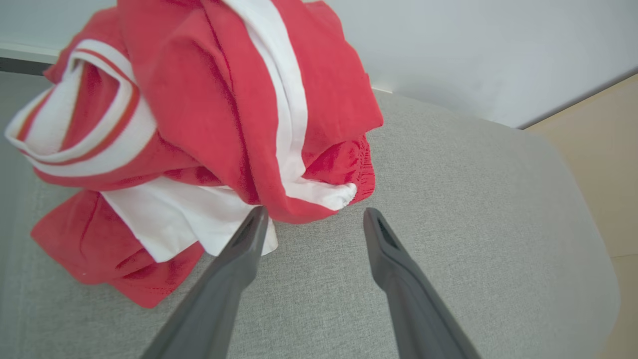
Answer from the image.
Query: Please determine how far apart the surface at (461, 236) and the point seen at (448, 224) are.
Result: 0.8 inches
Query: What's the range from the camera to the point seen at (448, 224)?
Result: 10.3 inches
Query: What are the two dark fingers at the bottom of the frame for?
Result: Grasping and holding objects.
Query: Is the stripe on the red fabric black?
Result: No, the stripe on the red fabric is white.
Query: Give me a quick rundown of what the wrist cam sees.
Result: A crumpled red and white garment is bunched up on a grey surface, toward the upper left. Two dark gripper fingers reach in from the bottom with nothing held between them. There's a pale wall-like surface behind and a light tan area on the right.
